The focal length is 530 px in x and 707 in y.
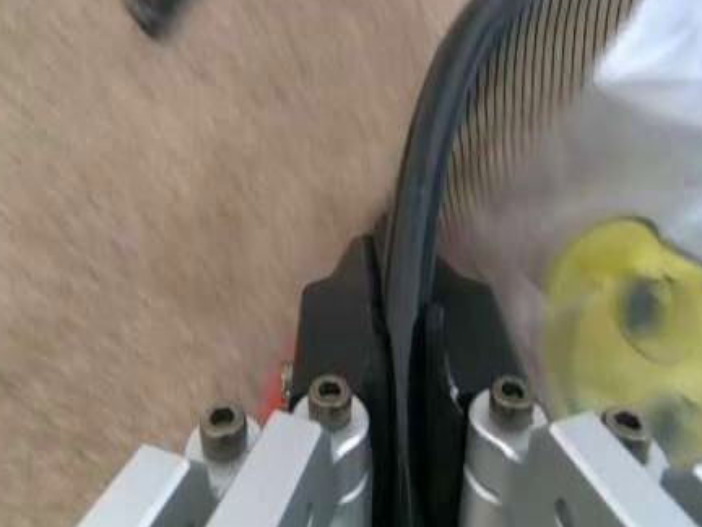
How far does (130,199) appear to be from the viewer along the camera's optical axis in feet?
1.127

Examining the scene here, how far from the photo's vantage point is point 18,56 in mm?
322

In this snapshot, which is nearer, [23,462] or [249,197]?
[23,462]

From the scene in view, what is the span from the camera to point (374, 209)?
419 millimetres

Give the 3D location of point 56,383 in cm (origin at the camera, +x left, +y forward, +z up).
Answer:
(17.8, 31.3, -5.4)

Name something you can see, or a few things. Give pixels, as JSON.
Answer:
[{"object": "yellow smiley", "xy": [632, 326]}]

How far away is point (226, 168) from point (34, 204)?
0.398ft

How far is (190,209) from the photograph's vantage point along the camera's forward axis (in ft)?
1.181

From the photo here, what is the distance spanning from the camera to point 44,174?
12.69 inches

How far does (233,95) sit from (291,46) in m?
0.056

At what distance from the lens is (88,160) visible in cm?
33.5

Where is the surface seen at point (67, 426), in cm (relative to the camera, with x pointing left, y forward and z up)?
(17.1, 31.3, -7.4)

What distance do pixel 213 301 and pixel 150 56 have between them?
133mm

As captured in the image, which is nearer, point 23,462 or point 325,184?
point 23,462

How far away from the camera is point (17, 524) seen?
29.6 centimetres

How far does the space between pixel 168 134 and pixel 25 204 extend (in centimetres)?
9.3

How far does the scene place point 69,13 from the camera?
337 millimetres

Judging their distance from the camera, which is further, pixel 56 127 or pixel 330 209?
pixel 330 209
